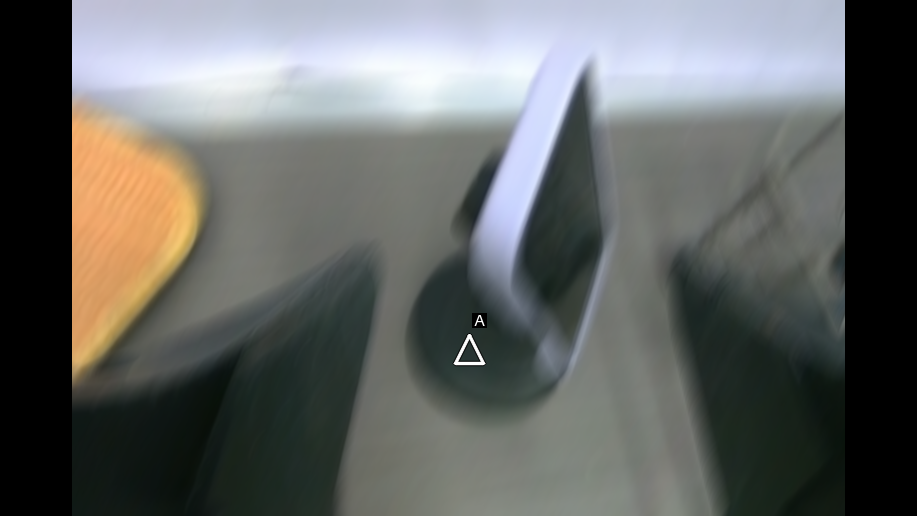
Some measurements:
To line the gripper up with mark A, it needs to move 0.040m to the left.
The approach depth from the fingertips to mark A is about 0.078m.
